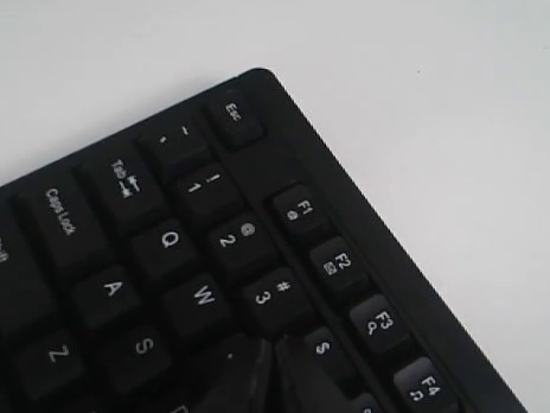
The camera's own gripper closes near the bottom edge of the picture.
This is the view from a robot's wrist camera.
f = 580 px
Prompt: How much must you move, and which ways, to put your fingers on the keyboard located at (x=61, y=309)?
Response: left 2.1 inches, up 0.2 inches, forward 1.4 inches

